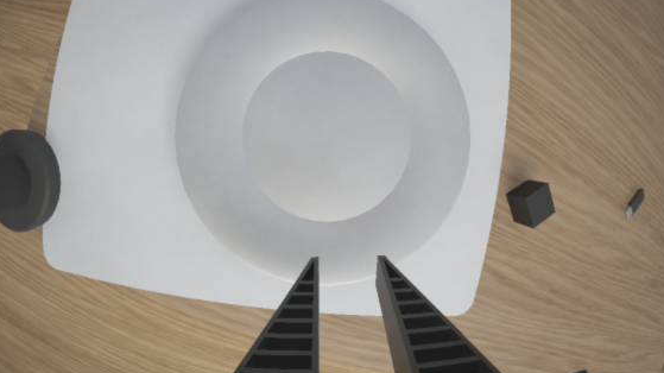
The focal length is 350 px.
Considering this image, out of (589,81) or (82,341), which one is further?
(82,341)

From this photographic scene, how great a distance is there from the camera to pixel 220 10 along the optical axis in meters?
0.243

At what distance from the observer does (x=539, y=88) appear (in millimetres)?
296

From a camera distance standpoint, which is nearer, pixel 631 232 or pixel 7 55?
pixel 631 232

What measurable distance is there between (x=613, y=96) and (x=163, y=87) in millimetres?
478

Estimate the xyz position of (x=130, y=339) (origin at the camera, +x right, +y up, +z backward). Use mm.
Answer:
(-654, -504, -936)

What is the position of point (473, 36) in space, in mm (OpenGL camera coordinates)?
(128, 134, -278)

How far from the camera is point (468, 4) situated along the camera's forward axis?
10.80 inches

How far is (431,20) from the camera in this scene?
27.1cm

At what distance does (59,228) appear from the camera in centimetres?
23.9

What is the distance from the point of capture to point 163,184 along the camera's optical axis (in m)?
0.252

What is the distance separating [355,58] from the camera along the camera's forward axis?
26.1 cm

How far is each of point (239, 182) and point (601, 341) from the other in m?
0.516

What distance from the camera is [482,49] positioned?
28.1 cm

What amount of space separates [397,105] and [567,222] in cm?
23.3

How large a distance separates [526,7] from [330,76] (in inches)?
8.82

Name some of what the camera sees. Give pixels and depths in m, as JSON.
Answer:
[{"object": "block", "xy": [531, 203], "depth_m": 0.272}, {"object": "plug", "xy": [634, 203], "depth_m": 0.331}, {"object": "plate", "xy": [322, 136], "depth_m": 0.263}]
